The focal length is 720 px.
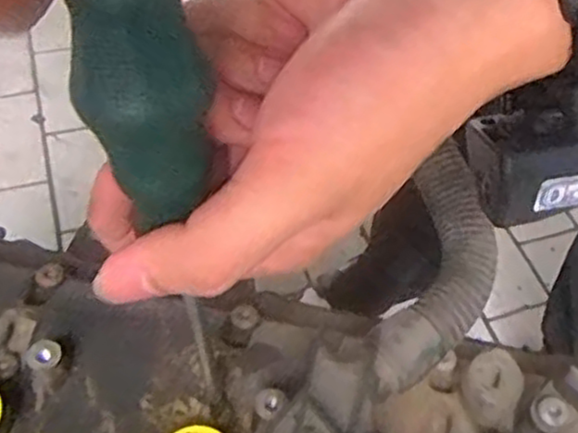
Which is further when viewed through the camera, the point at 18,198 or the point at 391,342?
the point at 18,198

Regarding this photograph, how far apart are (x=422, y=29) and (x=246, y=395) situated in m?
0.174

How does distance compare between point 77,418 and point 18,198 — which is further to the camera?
point 18,198

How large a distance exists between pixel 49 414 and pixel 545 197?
20.1cm

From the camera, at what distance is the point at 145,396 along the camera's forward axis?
29.1cm

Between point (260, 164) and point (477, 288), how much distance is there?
0.441 ft

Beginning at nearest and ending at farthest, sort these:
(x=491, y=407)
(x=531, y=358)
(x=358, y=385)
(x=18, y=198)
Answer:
(x=358, y=385)
(x=491, y=407)
(x=531, y=358)
(x=18, y=198)

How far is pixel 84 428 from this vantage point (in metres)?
0.279

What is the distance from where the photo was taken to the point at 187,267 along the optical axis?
185mm

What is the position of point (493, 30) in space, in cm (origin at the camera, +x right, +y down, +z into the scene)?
(5.3, -4.8, 18.3)

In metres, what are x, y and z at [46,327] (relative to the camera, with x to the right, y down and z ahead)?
(-0.100, 0.046, 0.308)

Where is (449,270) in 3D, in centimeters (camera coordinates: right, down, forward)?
(6.4, 2.2, 28.6)

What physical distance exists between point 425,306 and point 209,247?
0.123 metres

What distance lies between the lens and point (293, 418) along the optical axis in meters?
0.239

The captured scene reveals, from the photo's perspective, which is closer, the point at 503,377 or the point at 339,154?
the point at 339,154

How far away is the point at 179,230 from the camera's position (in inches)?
7.33

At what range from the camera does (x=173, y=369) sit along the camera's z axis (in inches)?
11.71

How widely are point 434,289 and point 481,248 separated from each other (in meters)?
0.025

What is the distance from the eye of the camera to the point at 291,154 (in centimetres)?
18.1

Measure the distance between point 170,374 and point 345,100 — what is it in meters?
0.160

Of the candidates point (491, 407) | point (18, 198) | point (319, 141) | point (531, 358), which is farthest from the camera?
point (18, 198)

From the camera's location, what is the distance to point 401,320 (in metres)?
0.273

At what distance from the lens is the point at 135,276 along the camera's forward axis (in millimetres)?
191
